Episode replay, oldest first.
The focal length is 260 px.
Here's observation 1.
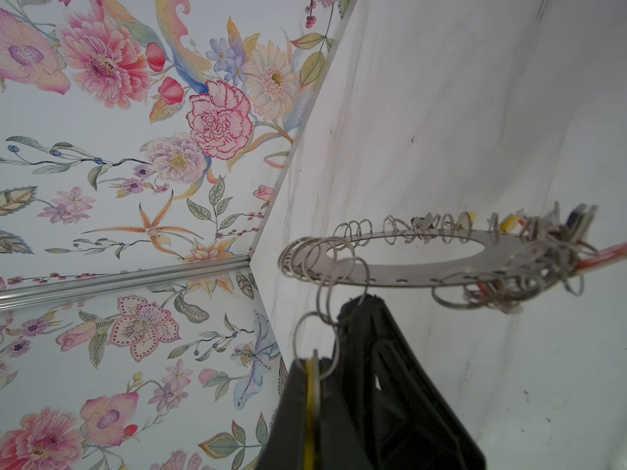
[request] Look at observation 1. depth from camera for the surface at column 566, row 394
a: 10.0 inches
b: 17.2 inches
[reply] a
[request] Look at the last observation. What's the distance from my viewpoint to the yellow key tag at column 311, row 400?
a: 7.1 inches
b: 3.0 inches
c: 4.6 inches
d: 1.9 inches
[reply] b
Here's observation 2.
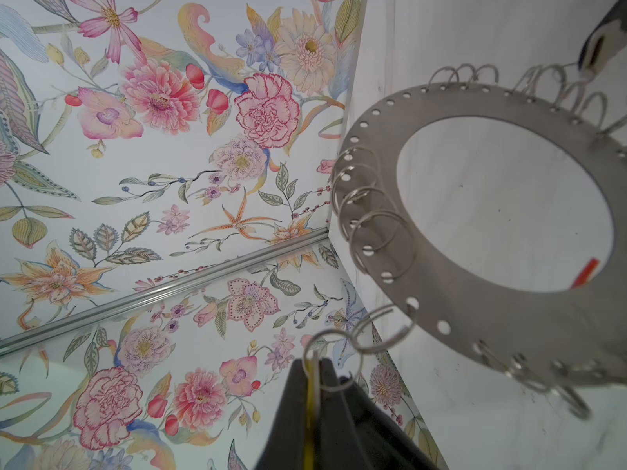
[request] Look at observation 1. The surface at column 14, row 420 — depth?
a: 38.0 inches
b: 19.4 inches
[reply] b
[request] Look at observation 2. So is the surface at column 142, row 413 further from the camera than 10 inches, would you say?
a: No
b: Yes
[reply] b
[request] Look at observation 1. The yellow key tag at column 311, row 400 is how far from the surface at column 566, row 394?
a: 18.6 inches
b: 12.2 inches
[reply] b
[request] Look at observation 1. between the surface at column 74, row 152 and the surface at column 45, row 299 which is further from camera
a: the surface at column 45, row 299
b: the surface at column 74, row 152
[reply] a
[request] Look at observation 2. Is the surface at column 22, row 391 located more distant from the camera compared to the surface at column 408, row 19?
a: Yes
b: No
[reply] a
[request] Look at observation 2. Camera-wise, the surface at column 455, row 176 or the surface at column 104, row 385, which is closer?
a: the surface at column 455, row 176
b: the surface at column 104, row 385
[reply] a
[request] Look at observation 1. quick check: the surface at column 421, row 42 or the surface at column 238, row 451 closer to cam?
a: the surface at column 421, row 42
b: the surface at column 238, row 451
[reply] a
